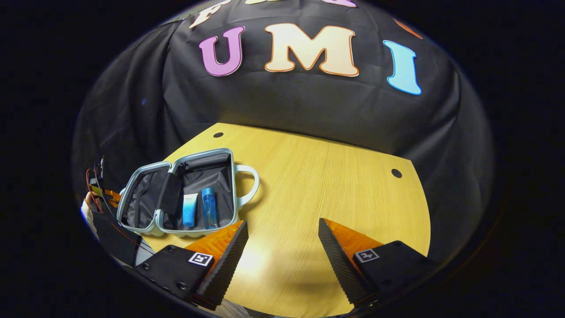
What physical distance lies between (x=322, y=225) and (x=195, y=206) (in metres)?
0.37

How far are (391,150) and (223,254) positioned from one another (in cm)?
73.5

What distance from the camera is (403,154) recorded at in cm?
51.3

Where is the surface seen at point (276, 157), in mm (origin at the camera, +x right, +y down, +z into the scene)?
(-23, -29, 535)

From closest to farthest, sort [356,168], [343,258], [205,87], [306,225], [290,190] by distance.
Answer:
[343,258] < [306,225] < [290,190] < [356,168] < [205,87]

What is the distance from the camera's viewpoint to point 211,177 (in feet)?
1.44

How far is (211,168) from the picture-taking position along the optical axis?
47.1cm

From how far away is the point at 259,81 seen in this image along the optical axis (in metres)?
0.51

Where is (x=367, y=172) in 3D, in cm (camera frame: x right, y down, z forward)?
(31.2, 3.8, 45.4)

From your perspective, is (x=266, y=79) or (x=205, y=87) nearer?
(x=266, y=79)

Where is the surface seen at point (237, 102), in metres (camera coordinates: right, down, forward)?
(-0.218, -0.342, 0.611)

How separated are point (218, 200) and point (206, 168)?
0.17m

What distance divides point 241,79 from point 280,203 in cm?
60.1

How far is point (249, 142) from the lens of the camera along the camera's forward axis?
62.1 centimetres

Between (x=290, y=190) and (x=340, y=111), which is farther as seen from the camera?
(x=340, y=111)

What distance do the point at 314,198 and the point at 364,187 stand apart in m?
0.18

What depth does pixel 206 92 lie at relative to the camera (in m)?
0.60

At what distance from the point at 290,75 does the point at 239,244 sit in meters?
0.60

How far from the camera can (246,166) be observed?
0.42m

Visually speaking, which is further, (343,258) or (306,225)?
(306,225)

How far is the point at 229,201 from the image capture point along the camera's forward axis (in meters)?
0.37

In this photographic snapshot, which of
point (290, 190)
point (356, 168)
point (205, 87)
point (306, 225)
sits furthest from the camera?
point (205, 87)

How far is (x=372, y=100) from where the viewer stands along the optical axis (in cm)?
42.0
